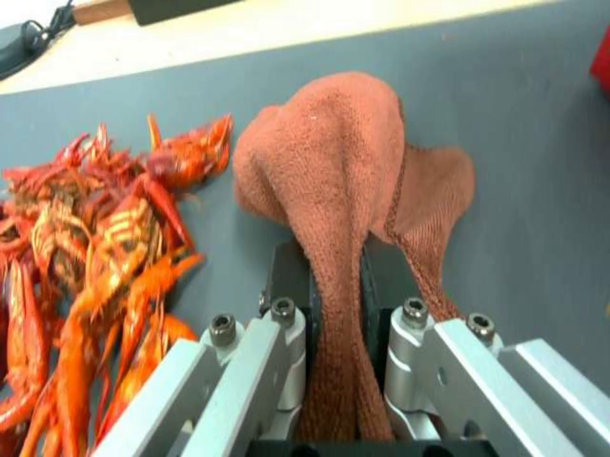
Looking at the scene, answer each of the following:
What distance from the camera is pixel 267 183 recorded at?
144 mm

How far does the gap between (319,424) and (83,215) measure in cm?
19.3

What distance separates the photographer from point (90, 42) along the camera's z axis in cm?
51.6

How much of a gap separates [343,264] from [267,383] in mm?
46

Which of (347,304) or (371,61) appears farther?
(371,61)

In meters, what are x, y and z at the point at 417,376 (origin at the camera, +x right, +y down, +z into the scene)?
(0.031, 0.031, 0.086)

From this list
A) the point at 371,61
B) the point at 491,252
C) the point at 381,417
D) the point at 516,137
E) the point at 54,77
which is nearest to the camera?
the point at 381,417

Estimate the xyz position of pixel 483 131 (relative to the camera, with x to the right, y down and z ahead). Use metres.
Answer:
(0.128, -0.053, 0.221)

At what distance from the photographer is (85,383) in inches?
5.65

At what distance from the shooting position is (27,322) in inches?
6.78

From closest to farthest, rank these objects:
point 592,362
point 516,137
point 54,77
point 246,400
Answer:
point 246,400 < point 592,362 < point 516,137 < point 54,77

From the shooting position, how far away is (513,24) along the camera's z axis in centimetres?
28.6

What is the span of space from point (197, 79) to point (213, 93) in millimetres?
42

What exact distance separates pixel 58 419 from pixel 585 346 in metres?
0.234

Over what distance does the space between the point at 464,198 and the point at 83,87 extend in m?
0.474

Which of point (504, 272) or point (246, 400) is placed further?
point (504, 272)

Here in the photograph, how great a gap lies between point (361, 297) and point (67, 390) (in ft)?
0.437

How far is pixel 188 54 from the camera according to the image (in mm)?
405

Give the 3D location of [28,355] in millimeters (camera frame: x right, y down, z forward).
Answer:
(-148, 50, 166)

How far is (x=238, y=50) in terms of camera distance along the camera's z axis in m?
0.380

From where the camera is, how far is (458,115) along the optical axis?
235mm

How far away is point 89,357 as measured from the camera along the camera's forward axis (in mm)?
152
